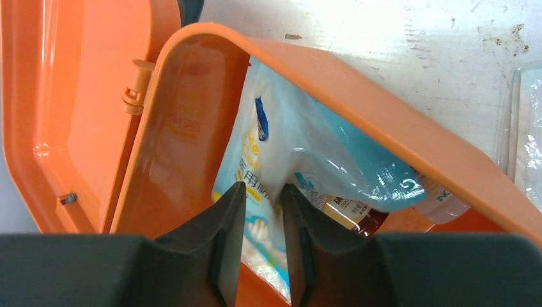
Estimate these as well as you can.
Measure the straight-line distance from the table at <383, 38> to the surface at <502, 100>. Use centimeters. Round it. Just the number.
8

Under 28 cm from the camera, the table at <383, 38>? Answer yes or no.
Yes

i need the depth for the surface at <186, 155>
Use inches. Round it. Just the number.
6

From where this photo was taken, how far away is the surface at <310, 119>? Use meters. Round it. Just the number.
0.13

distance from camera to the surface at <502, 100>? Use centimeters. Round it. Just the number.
16

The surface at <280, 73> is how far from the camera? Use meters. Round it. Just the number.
0.08

